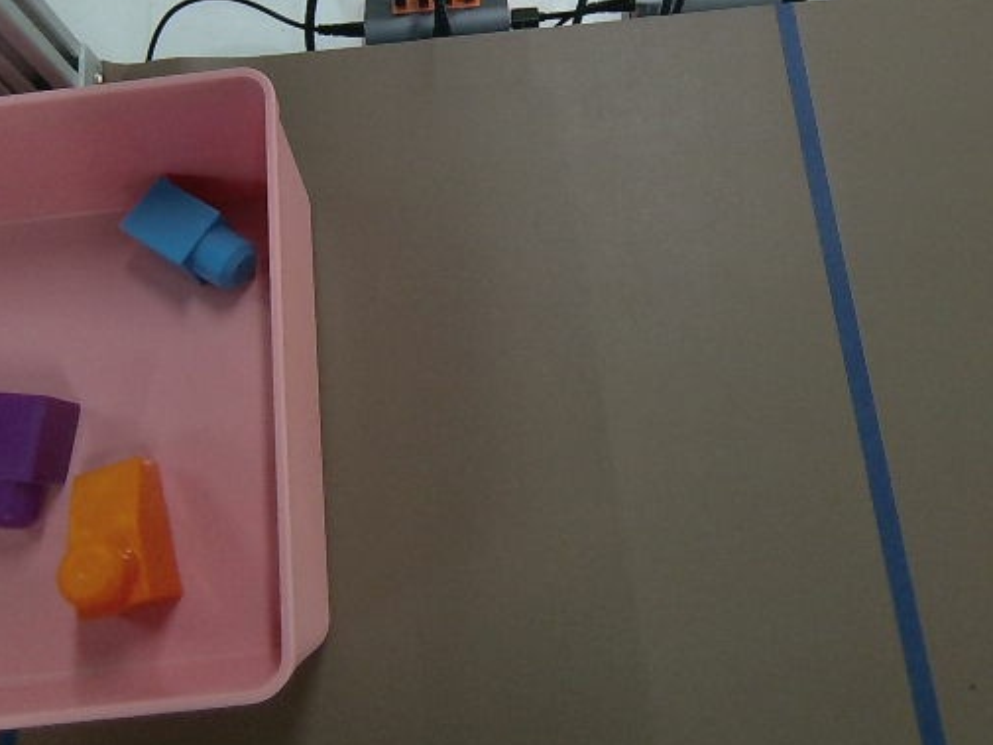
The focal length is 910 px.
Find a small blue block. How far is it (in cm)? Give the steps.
Position in the image: (177, 225)
Opposite edges: (140, 202), (253, 274)
Size in the image = √((253 − 140)² + (274 − 202)²) = 134 px
Real size ≈ 6.3 cm
Depth = focal length × real size / size in the image = 910 × 6.3 / 134 = 42.8 cm
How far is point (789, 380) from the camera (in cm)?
42.9
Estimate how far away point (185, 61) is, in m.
0.491
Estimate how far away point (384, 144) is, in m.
0.476
